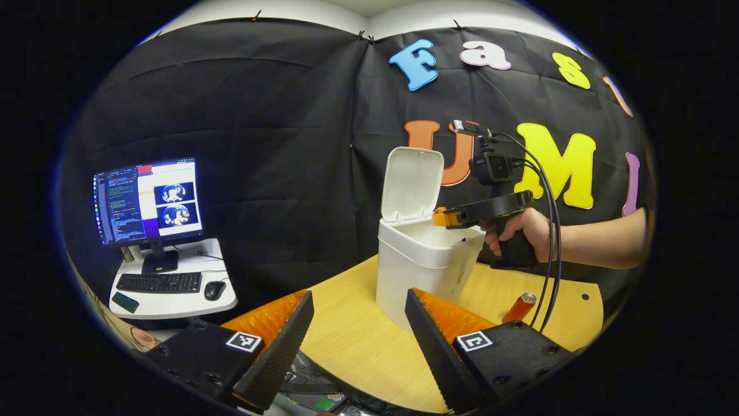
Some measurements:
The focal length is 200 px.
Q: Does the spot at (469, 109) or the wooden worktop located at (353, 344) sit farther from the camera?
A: spot at (469, 109)
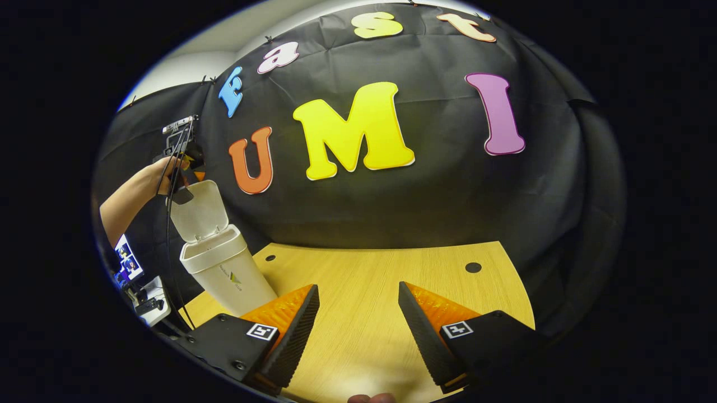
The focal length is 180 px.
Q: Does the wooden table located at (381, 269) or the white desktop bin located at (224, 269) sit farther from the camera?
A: wooden table
